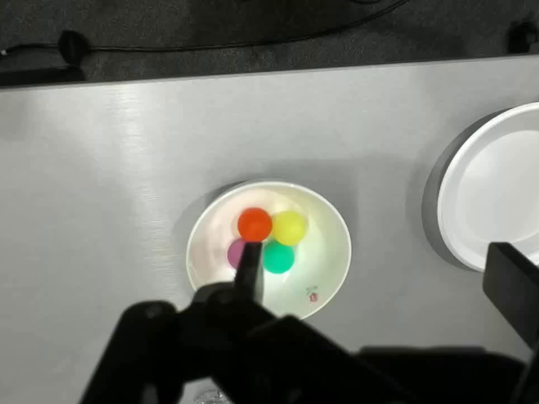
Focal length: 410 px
Side to side, the width of the yellow ball located at (289, 228) is about 40 mm.
Relative to the camera, the red ball located at (255, 224) sits at a depth of 455 mm.
Straight-line distance, the yellow ball located at (289, 228) to the red ball located at (255, 224): 38 mm.
